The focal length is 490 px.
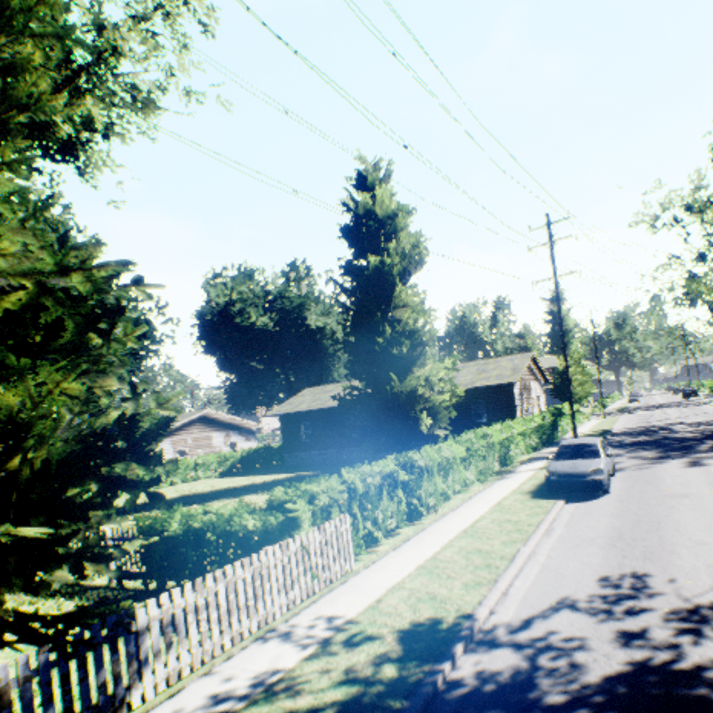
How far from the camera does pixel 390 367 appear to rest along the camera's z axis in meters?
31.4

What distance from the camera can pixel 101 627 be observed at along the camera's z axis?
6.02 m

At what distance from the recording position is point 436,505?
15424 mm

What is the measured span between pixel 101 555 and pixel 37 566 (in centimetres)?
61

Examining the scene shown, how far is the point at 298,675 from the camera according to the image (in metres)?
6.20

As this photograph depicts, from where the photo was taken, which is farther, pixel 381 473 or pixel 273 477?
pixel 273 477

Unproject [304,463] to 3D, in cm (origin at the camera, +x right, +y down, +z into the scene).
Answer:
(-423, 918, 4092)

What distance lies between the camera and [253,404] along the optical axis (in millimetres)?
64188

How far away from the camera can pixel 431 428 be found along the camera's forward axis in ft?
99.2

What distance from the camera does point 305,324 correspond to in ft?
191

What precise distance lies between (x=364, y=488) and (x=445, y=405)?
18.5 m

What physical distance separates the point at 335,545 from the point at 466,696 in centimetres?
516

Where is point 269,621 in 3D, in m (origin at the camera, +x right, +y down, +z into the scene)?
(-1.49, 4.61, 8.23)

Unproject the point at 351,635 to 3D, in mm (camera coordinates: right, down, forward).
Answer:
(-64, 4283, 7133)

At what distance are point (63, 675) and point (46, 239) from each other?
15.6ft

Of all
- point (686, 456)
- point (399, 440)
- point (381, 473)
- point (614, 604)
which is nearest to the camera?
point (614, 604)

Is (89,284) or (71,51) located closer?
(89,284)

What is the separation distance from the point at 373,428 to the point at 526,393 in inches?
476

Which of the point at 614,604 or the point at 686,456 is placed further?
the point at 686,456

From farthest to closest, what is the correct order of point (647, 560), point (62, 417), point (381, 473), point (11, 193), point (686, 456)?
point (686, 456), point (381, 473), point (647, 560), point (11, 193), point (62, 417)

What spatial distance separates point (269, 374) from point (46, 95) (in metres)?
55.5

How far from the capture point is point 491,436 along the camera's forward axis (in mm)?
21394

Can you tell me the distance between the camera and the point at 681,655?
533cm
